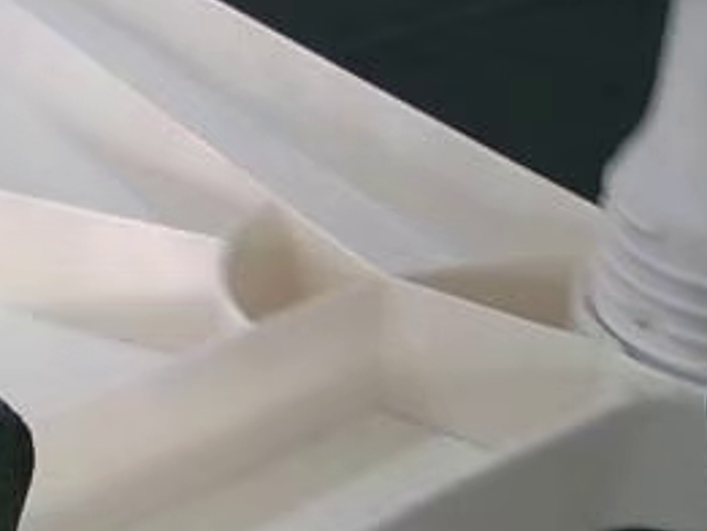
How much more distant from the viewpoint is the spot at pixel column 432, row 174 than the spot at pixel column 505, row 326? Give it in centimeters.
The depth of the spot at pixel column 432, row 174 exceeds that of the spot at pixel column 505, row 326 by 7.2 centimeters.
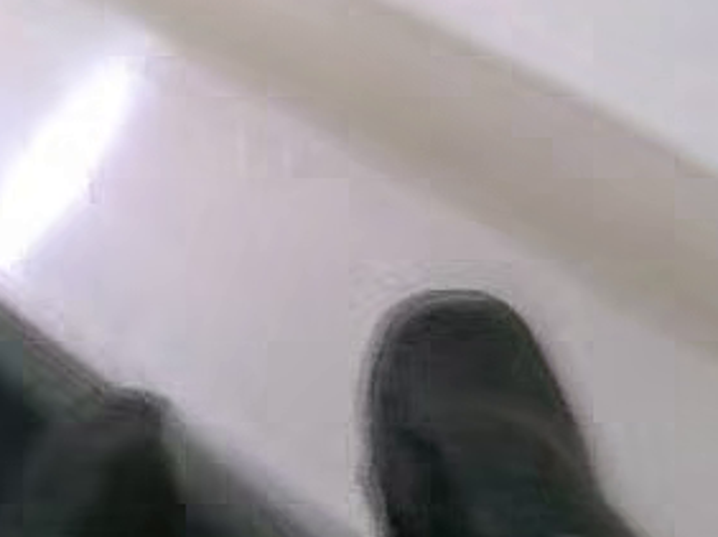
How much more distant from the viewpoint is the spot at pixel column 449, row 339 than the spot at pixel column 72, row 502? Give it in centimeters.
The depth of the spot at pixel column 449, row 339 exceeds that of the spot at pixel column 72, row 502 by 3.2 centimeters.
